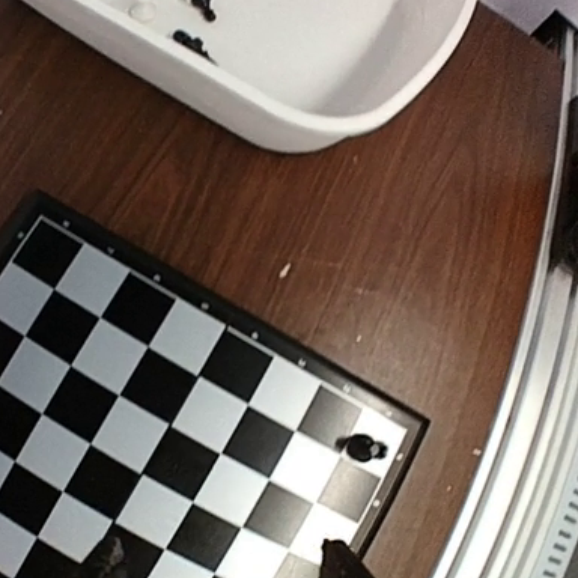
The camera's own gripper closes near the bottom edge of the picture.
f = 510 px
### How far must the jaws travel forward to reach the level of the board at [92, 399]? Give it in mm. Answer in JSON.
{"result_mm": 159}

### How far must the jaws travel forward to reach the level of the glossy white rectangular plastic tub at [322, 45]? Give it in mm. Answer in JSON.
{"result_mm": 342}

### Check: the board at [92, 399] lies to the left of the end effector? Answer in JSON.
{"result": true}

### What's the lateral misalignment of the glossy white rectangular plastic tub at [322, 45] relative to the jaws? Give it in mm. Answer in JSON. Positive means left.
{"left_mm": -76}

